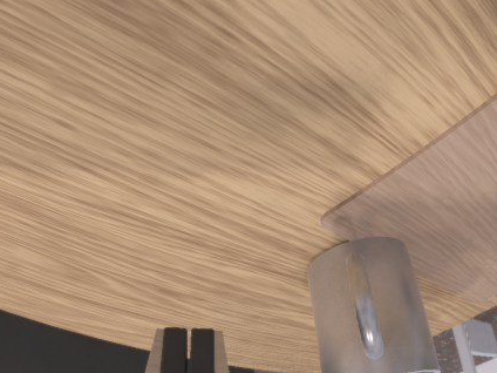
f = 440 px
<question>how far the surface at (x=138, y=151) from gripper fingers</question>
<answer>around 9.2 centimetres</answer>
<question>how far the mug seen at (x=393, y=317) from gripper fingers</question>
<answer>around 13.6 centimetres</answer>
